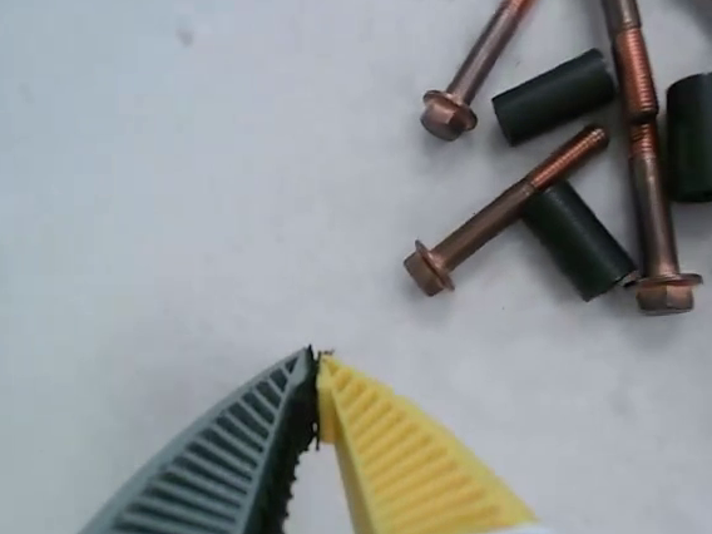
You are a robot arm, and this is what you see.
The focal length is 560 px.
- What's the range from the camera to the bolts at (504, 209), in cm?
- 19.1 cm
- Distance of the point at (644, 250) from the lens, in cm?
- 17.7 cm
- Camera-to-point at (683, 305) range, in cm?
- 16.6 cm
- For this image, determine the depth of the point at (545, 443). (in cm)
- 18.0 cm
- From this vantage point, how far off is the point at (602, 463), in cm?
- 17.3 cm
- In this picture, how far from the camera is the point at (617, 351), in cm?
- 17.7 cm
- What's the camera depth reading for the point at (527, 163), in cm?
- 19.6 cm
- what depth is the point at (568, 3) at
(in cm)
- 20.0 cm
